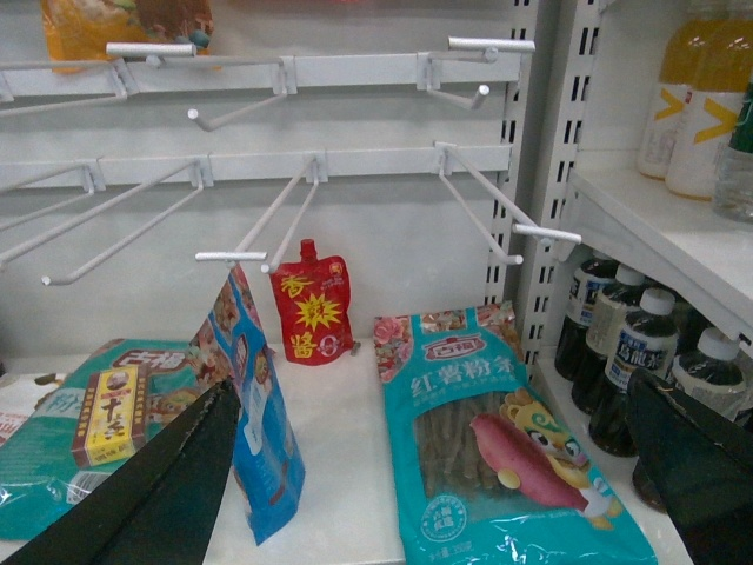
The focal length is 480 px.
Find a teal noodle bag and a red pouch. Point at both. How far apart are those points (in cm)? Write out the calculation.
Teal noodle bag: at (498, 485), depth ≈ 41.8 cm
Red pouch: at (312, 287), depth ≈ 59.6 cm
Offset in the image plane ≈ 26.2 cm
Depth offset = 59.6 − 41.8 = 17.8 cm
Distance = √(offset in the image plane² + depth offset²) = √(26.2² + 17.8²) = 31.7 cm
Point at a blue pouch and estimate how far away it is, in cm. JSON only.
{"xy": [228, 346], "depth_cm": 36.0}
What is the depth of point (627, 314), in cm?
52.0
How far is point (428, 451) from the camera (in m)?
0.47
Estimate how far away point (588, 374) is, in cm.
60.7
